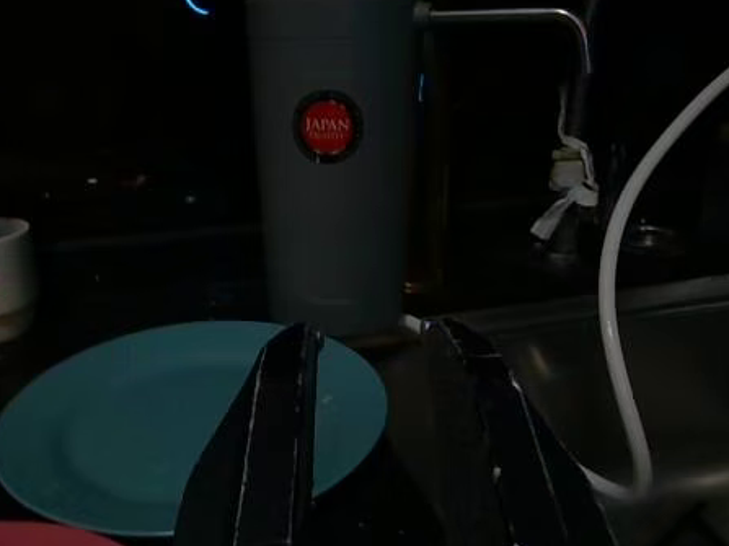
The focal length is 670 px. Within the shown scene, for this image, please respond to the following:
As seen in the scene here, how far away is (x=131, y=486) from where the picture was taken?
0.319 meters

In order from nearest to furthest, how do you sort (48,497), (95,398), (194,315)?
1. (48,497)
2. (95,398)
3. (194,315)

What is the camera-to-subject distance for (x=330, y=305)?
1.530ft

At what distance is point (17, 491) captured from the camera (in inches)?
11.46

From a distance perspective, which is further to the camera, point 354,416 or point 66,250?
point 66,250

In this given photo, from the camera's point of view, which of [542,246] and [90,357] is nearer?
[90,357]

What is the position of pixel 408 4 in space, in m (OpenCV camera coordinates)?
(0.027, -0.169, 0.414)

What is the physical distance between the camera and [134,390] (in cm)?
40.5

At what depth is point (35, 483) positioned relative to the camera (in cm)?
30.3

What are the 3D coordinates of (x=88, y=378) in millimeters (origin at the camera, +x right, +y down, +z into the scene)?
(-172, 66, 403)

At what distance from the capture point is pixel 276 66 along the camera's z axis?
0.413m

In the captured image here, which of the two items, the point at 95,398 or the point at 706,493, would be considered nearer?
the point at 95,398

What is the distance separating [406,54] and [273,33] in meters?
0.086

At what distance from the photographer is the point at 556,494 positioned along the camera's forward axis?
7.3 centimetres

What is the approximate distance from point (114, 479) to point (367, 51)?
0.937 ft

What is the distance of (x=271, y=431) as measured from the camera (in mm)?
78

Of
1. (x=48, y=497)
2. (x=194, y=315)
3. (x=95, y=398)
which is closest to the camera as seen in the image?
(x=48, y=497)

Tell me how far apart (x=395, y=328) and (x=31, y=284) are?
0.908ft

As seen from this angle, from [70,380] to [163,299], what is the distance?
0.145m

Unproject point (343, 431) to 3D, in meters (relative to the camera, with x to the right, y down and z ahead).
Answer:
(-0.012, 0.083, 0.350)

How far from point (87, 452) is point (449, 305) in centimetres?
31.0

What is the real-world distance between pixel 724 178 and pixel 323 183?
1.500 ft

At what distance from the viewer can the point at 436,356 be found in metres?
0.106
